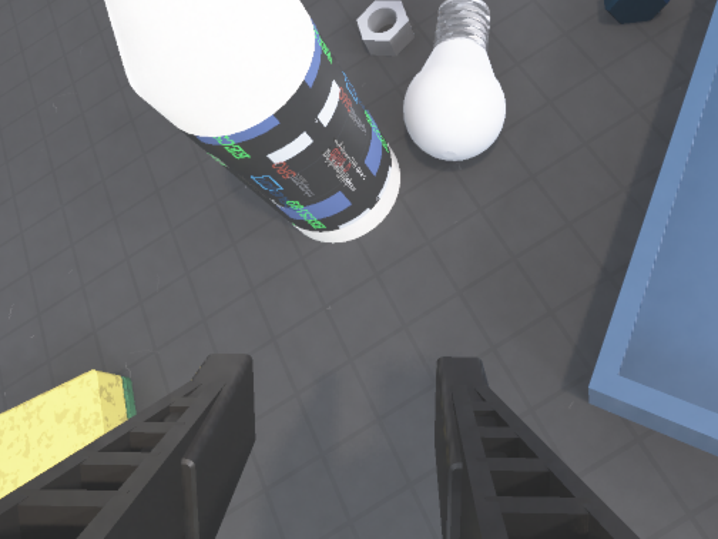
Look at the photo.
Prompt: move needed by the fingertips to reach the bulb located at [456, 86], gripper frame
(A) left 34mm, up 61mm, forward 148mm (B) right 34mm, down 61mm, forward 148mm (C) left 34mm, down 61mm, forward 148mm (D) right 34mm, up 61mm, forward 148mm
Response: D

Prompt: Is the bottle located at [224, 50] left or right of the robot hand?
(A) left (B) right
Response: A

Prompt: wrist camera vertical offset from the tool axis to the nut located at [382, 19]
(A) down 95mm (B) up 95mm
Response: B

Prompt: What move do the gripper fingers need, in their own frame, to reach the point at [636, 491]?
(A) left 95mm, up 82mm, forward 84mm (B) right 95mm, down 82mm, forward 84mm (C) left 95mm, down 82mm, forward 84mm (D) right 95mm, up 82mm, forward 84mm
Response: B

Prompt: Is the bottle located at [224, 50] still farther away than 30mm along the line the tool tip is pointing?
(A) No (B) Yes
Response: B

Prompt: If I want the jaws centered on the bottle located at [224, 50] vertically in the wrist view, how far up or down do I go?
(A) up 72mm (B) down 72mm
Response: A

